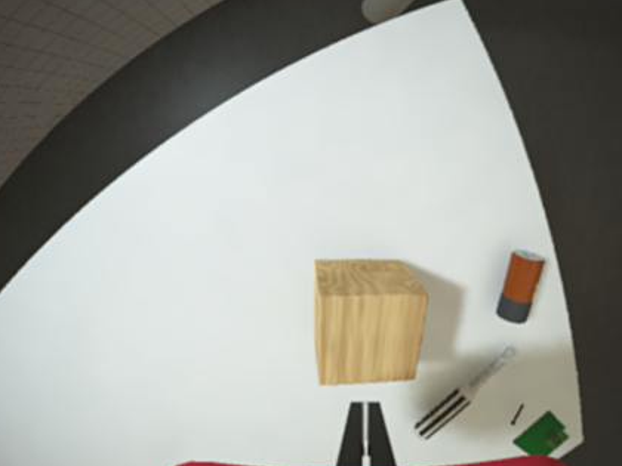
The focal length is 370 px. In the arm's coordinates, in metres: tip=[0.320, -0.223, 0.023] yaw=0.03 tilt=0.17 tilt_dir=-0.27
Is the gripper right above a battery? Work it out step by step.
Battery: at (520, 286)
Going straight down, the gripper lands at: (350, 350)
Error right in the image: about 0.127 m
Error up in the image: about 0.010 m
Image right, in the arm's axes = (cos(yaw), sin(yaw)) = (cos(0.03), sin(0.03)) = (1.000, 0.030)
Image up, in the arm's axes = (-sin(yaw), cos(yaw)) = (-0.030, 1.000)
Move = error right * image right + error up * image up = 0.127 * (1.000, 0.030) + 0.010 * (-0.030, 1.000) = (0.127, 0.014) m
Target = tip + move = (0.320, -0.223) + (0.127, 0.014) = (0.447, -0.209) m
Length of the move = sqrt(0.127^2 + 0.014^2) = 0.128 m
Lined up (within 0.02 m)? 0.128 >= 0.02, so no
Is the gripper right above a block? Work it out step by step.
Block: at (366, 321)
Going straight down, the gripper lands at: (350, 350)
Error right in the image: about 0.010 m
Error up in the image: about 0.017 m
Image right, in the arm's axes = (cos(yaw), sin(yaw)) = (cos(0.03), sin(0.03)) = (1.000, 0.030)
Image up, in the arm's axes = (-sin(yaw), cos(yaw)) = (-0.030, 1.000)
Move = error right * image right + error up * image up = 0.010 * (1.000, 0.030) + 0.017 * (-0.030, 1.000) = (0.009, 0.017) m
Target = tip + move = (0.320, -0.223) + (0.009, 0.017) = (0.329, -0.206) m
Length of the move = sqrt(0.009^2 + 0.017^2) = 0.019 m
Lined up (within 0.02 m)? 0.019 < 0.02, so yes
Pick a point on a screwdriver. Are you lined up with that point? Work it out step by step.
Screwdriver: at (458, 400)
Going straight down, the gripper lands at: (350, 350)
Error right in the image: about 0.094 m
Error up in the image: about -0.095 m
Image right, in the arm's axes = (cos(yaw), sin(yaw)) = (cos(0.03), sin(0.03)) = (1.000, 0.030)
Image up, in the arm's axes = (-sin(yaw), cos(yaw)) = (-0.030, 1.000)
Move = error right * image right + error up * image up = 0.094 * (1.000, 0.030) + (-0.095) * (-0.030, 1.000) = (0.097, -0.092) m
Target = tip + move = (0.320, -0.223) + (0.097, -0.092) = (0.417, -0.315) m
Length of the move = sqrt(0.097^2 + (-0.092)^2) = 0.134 m
Lined up (within 0.02 m)? 0.134 >= 0.02, so no
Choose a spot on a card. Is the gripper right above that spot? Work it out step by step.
Card: at (542, 435)
Going straight down, the gripper lands at: (350, 350)
Error right in the image: about 0.223 m
Error up in the image: about -0.199 m
Image right, in the arm's axes = (cos(yaw), sin(yaw)) = (cos(0.03), sin(0.03)) = (1.000, 0.030)
Image up, in the arm's axes = (-sin(yaw), cos(yaw)) = (-0.030, 1.000)
Move = error right * image right + error up * image up = 0.223 * (1.000, 0.030) + (-0.199) * (-0.030, 1.000) = (0.229, -0.192) m
Target = tip + move = (0.320, -0.223) + (0.229, -0.192) = (0.549, -0.415) m
Length of the move = sqrt(0.229^2 + (-0.192)^2) = 0.299 m
Lined up (within 0.02 m)? 0.299 >= 0.02, so no
